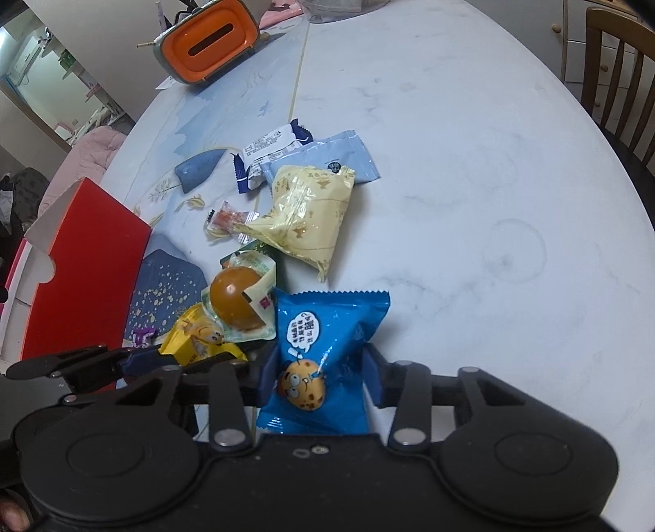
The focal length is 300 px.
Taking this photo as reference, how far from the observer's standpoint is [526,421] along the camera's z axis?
0.05 meters

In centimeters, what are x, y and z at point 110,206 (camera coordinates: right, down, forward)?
(-22.2, -7.5, 26.0)

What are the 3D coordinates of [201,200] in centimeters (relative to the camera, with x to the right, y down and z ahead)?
(-12.7, -8.3, 30.0)

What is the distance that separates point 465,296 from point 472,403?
0.11m

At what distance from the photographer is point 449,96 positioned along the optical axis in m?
0.24

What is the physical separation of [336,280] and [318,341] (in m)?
0.07

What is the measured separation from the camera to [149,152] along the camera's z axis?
1.443 feet

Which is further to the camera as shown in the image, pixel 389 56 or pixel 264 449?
pixel 389 56

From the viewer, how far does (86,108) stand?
260.7cm

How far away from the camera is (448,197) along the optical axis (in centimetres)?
19.4

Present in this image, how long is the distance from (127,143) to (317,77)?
479 mm

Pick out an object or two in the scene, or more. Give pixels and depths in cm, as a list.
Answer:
- bright blue cookie pack [323, 351]: 13.1 cm

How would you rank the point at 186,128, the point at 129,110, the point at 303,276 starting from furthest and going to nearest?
the point at 129,110 → the point at 186,128 → the point at 303,276

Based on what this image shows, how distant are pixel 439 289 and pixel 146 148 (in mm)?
544

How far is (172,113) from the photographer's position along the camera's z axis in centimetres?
48.8

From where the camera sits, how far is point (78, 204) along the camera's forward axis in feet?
0.73

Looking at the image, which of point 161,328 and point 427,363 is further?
point 161,328

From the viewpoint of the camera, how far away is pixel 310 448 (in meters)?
0.06
